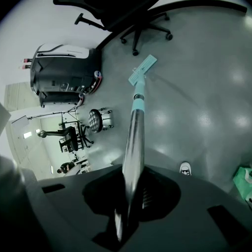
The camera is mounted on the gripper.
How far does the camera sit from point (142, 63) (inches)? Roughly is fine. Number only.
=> 23
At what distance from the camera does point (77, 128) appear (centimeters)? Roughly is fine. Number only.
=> 212
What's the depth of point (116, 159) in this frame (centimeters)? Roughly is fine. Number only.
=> 116
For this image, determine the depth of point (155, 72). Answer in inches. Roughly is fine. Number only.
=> 21
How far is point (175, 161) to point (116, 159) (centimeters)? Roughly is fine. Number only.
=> 88
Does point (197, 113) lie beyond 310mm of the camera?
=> Yep
